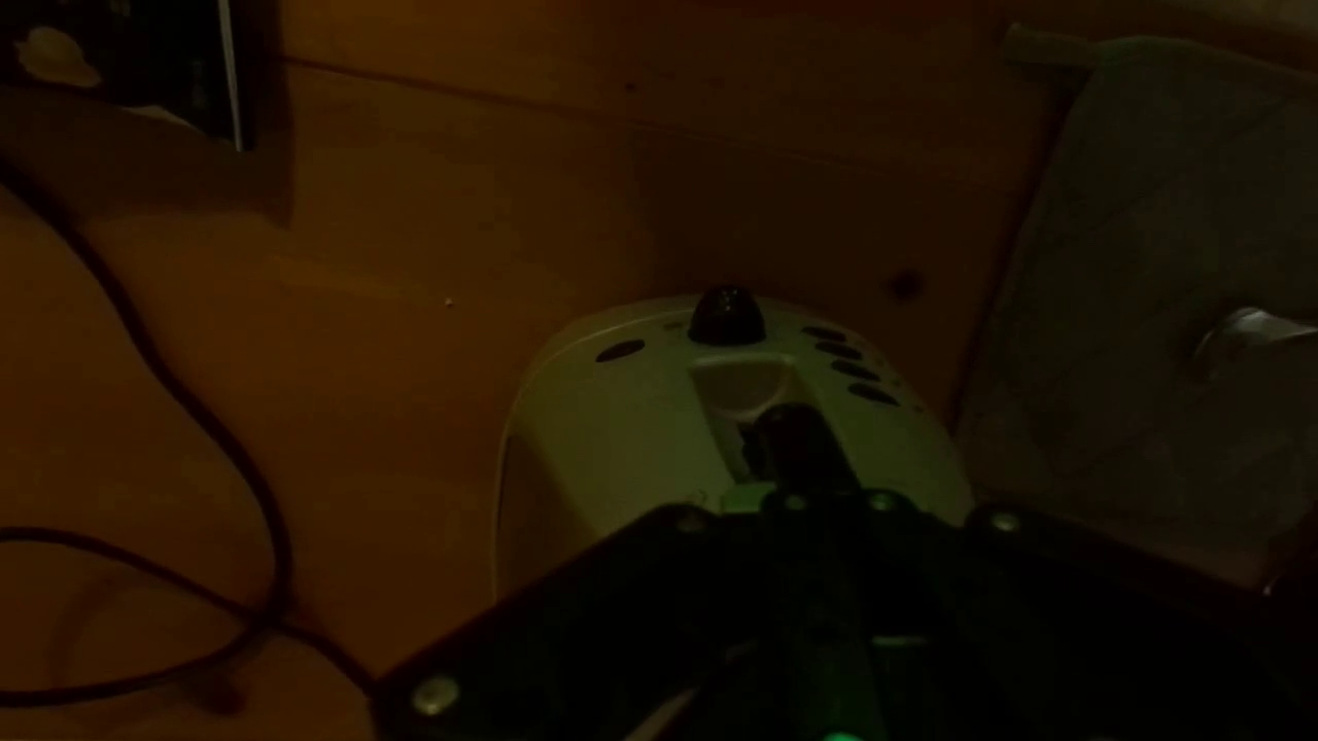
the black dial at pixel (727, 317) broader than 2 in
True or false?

False

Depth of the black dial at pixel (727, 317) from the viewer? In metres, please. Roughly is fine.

0.25 m, roughly.

